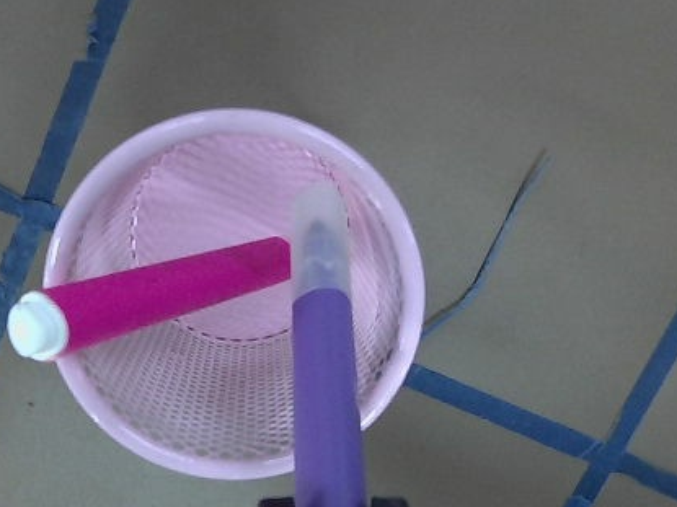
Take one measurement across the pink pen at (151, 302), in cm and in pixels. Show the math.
Physical span ≈ 1.4 cm
Edge pixels: (143, 268), (156, 322)
Span in the image = sqrt((156 - 143)^2 + (322 - 268)^2) = 56 px
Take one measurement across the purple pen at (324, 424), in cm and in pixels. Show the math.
Physical span ≈ 1.4 cm
Edge pixels: (294, 426), (359, 422)
Span in the image = sqrt((359 - 294)^2 + (426 - 422)^2) = 65 px
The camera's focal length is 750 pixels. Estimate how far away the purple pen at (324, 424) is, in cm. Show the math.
Depth = focal length * physical span / span in the image = 750 * 1.4 / 65 = 16.2 cm
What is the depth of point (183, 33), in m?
0.26
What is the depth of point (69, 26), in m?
0.25
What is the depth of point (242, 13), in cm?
25.6
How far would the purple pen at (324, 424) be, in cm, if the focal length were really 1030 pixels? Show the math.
Depth = focal length * physical span / span in the image = 1030 * 1.4 / 65 = 22.2 cm
